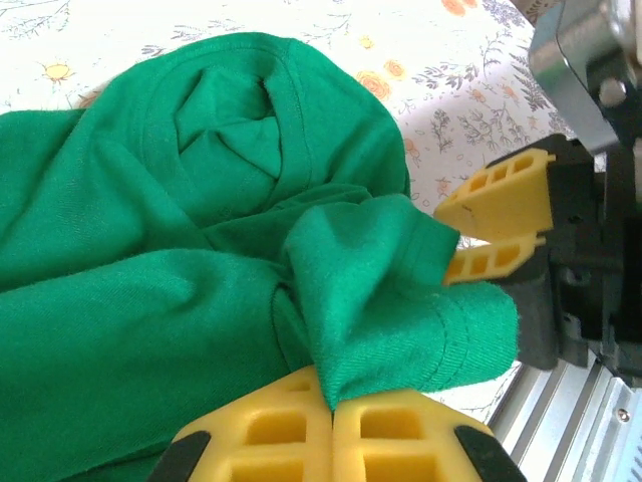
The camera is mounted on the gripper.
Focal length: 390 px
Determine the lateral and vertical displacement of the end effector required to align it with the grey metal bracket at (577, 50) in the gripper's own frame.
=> The sideways and vertical offset from the gripper's axis to the grey metal bracket at (577, 50) is 6.4cm to the right and 7.3cm up.
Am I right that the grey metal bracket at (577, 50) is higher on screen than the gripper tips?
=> Yes.
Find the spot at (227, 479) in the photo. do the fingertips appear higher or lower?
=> In the photo, the fingertips appear higher than the spot at (227, 479).
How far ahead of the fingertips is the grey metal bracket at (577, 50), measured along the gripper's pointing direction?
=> I'd say 4.4cm.
